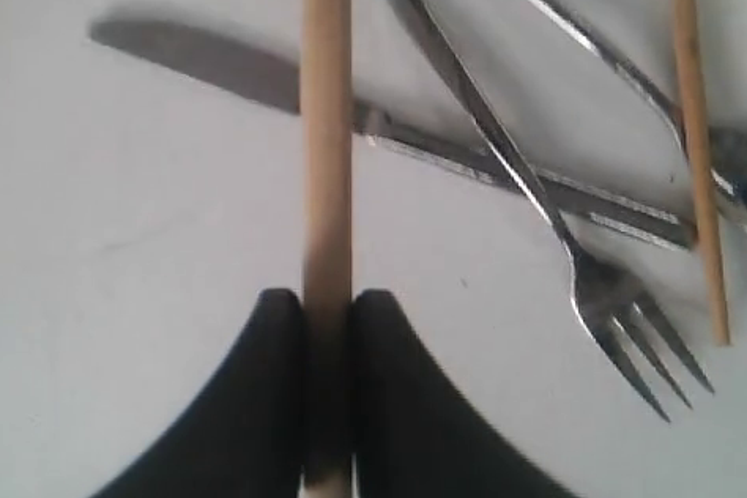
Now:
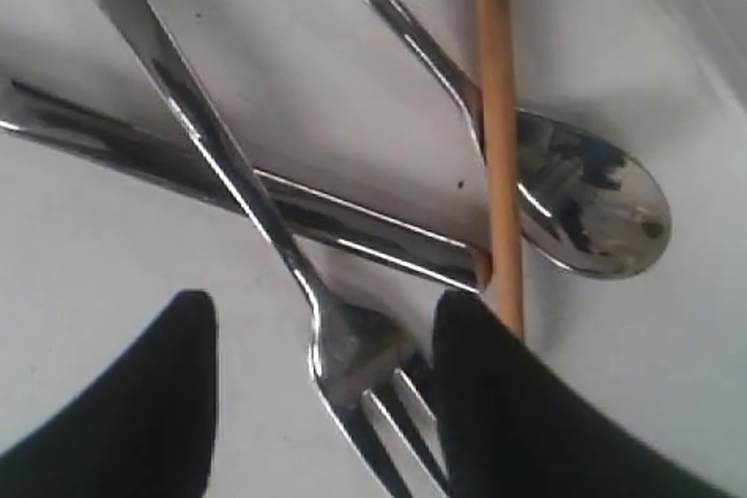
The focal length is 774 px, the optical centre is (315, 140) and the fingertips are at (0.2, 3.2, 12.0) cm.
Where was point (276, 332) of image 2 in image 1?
[546, 276]
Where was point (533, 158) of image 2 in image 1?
[721, 155]
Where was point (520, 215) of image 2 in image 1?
[715, 194]
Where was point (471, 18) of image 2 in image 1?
[672, 61]
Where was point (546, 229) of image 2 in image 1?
[732, 202]
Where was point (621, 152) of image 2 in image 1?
out of view
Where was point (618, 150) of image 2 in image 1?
out of view
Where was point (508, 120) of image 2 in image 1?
[701, 129]
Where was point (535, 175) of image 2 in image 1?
[723, 167]
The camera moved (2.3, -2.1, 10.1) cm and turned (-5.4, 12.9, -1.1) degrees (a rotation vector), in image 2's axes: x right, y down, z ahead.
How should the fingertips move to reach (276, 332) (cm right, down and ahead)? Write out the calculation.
Same point in image 1: (546, 276)
Lens distortion: small
Without the rotation = (546, 276) rotated by (5.4, -12.9, 1.1) degrees = (362, 200)
Parallax in y = 200 - 332 = -132 px
Pixels from centre = 200 - 140 = 60 px
Depth = (focal length * move down - pixels from centre * move ahead) / parallax = (774 * (-2.1) - 60 * 10.1) / (-132) = (-1625.4 - 606) / (-132) = -2231.4 / (-132) = 16.9 cm
Right of the camera = (x - centre x) * depth / focal length = (276 - 315) * 16.9 / 774 = -0.9 cm
Down from the camera = (y - centre y) * depth / focal length = (332 - 140) * 16.9 / 774 = 4.2 cm
From the fingertips = (right, down, depth) - fingertips = (-0.9, 4.2, 16.9) - (0.2, 3.2, 12.0) = (-1.1, 1.0, 4.9) cm
Would the fingertips close on that exact spot? no
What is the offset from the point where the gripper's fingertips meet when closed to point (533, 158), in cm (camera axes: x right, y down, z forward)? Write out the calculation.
Same point in image 1: (721, 155)
Lens distortion: small
Without the rotation = (721, 155) rotated by (5.4, -12.9, 1.1) degrees = (520, 89)
Parallax in y = 89 - 158 = -69 px
Pixels from centre = 89 - 140 = -51 px
Depth = (focal length * move down - pixels from centre * move ahead) / parallax = (774 * (-2.1) - (-51) * 10.1) / (-69) = (-1625.4 - (-515.1)) / (-69) = -1110.3 / (-69) = 16.1 cm
Right of the camera = (x - centre x) * depth / focal length = (533 - 315) * 16.1 / 774 = 4.5 cm
Down from the camera = (y - centre y) * depth / focal length = (158 - 140) * 16.1 / 774 = 0.4 cm
From the fingertips = (right, down, depth) - fingertips = (4.5, 0.4, 16.1) - (0.2, 3.2, 12.0) = (4.3, -2.8, 4.1) cm
Would the fingertips close on that exact spot? no
